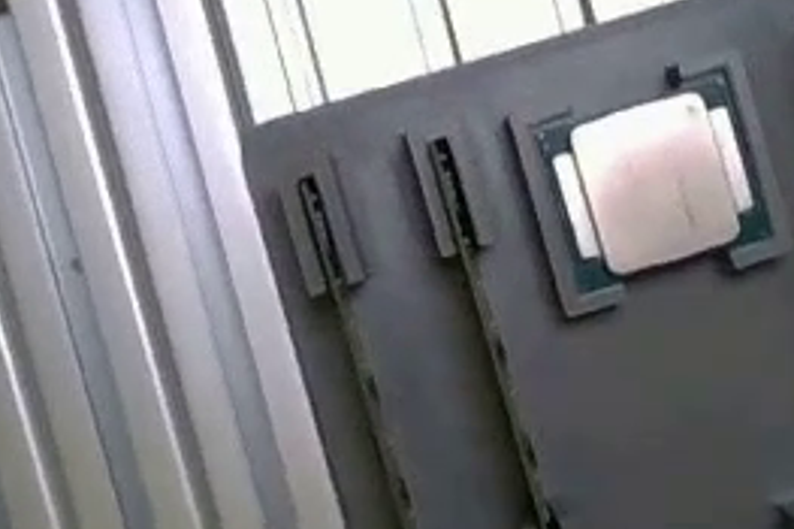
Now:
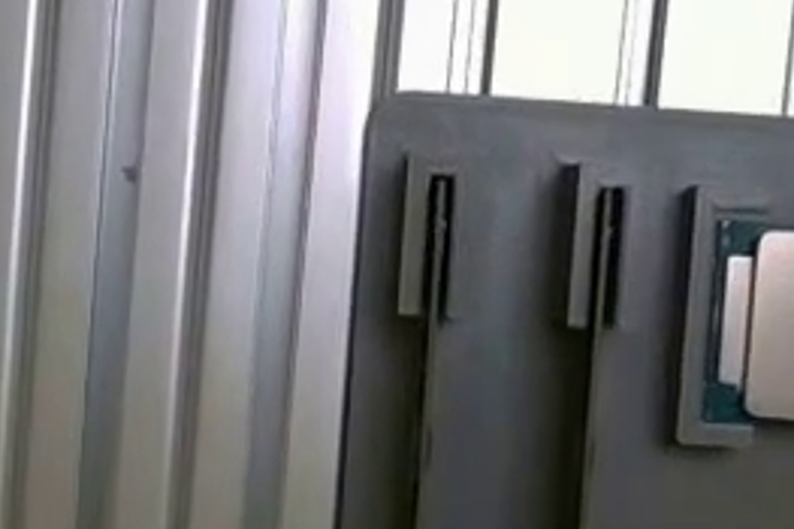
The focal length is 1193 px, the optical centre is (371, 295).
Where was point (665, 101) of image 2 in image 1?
[467, 55]
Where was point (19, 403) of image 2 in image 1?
[53, 476]
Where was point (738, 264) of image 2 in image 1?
[561, 162]
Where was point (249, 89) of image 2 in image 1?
[141, 167]
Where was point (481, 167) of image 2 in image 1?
[339, 159]
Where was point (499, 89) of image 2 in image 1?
[335, 93]
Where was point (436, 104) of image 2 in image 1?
[288, 124]
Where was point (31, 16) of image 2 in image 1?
out of view
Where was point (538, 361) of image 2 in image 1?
[437, 292]
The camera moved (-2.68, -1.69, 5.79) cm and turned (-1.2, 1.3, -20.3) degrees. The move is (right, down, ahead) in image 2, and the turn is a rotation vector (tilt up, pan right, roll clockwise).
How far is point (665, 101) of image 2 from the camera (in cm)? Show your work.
Same point in image 1: (467, 55)
Lens distortion: small
Corrected for the turn = (467, 55) rotated by (1.2, -1.3, 20.3) degrees = (522, 74)
Disparity in x = 522 - 665 = -143 px
Pixels from centre = 522 - 371 = 151 px
Depth = (focal length · move right - pixels from centre · move ahead) / disparity = (1193 · (-2.68) - 151 · 5.79) / (-143) = (-3197.24 - 874.29) / (-143) = -4071.53 / (-143) = 28.5 cm
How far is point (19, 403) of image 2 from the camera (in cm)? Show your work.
Same point in image 1: (53, 476)
Lens distortion: small
Corrected for the turn = (53, 476) rotated by (1.2, -1.3, 20.3) degrees = (-14, 325)
Disparity in y = 325 - 403 = -78 px
Pixels from centre = 325 - 295 = 30 px
Depth = (focal length · move down - pixels from centre · move ahead) / disparity = (1193 · (-1.69) - 30 · 5.79) / (-78) = (-2016.17 - 173.7) / (-78) = -2189.87 / (-78) = 28.1 cm
